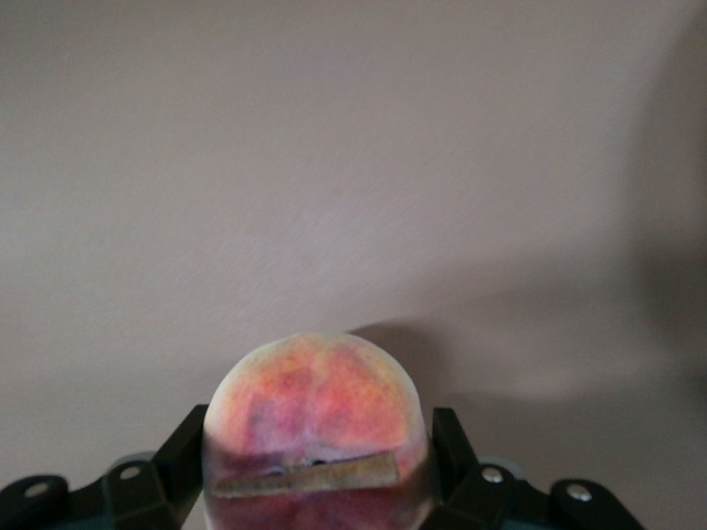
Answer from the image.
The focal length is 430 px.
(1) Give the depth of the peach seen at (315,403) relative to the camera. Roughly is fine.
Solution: about 12cm
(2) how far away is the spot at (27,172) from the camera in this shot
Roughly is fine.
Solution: about 23cm
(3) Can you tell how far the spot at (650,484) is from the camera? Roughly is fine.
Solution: about 16cm
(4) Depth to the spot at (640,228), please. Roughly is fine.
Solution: about 16cm
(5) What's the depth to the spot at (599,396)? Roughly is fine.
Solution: about 17cm
